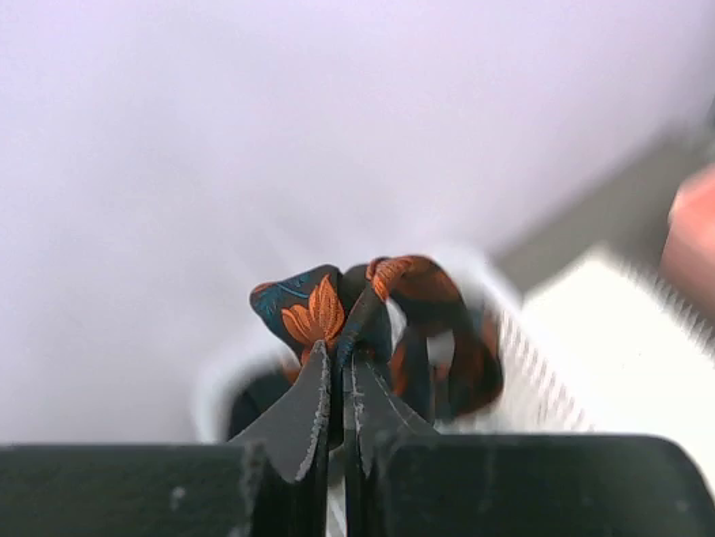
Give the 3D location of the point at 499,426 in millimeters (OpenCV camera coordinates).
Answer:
(119, 133, 443)

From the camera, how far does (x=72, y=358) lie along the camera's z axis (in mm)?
319

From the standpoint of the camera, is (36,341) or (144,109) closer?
(144,109)

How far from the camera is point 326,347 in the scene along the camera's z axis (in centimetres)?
14.4

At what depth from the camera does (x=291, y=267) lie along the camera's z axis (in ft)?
1.256

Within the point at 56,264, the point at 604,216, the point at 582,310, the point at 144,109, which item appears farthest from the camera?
the point at 604,216

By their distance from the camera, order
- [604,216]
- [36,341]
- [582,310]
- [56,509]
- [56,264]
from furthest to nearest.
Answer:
[604,216] > [582,310] > [36,341] > [56,264] > [56,509]

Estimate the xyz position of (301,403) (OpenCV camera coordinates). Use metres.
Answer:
(-0.011, 0.026, 0.102)

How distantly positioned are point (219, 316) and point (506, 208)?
11.31 inches

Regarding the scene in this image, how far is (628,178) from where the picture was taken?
1.961 ft

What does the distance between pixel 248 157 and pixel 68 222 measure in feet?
0.320

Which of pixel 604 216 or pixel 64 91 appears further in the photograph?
pixel 604 216

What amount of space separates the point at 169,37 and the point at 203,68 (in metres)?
0.021

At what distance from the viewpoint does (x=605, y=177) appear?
0.593 meters

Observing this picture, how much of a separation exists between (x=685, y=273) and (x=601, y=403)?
8.03 inches

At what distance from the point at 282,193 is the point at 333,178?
38 mm

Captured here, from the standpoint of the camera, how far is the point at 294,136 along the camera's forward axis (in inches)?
12.11

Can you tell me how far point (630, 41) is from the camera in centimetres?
44.9

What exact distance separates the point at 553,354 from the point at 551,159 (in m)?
0.208

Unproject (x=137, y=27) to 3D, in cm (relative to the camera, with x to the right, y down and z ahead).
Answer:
(-9.1, -10.0, 22.4)

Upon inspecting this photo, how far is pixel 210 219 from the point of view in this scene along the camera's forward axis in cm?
31.2

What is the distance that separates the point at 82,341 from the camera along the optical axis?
31.5 centimetres

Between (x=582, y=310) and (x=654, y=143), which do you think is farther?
(x=654, y=143)
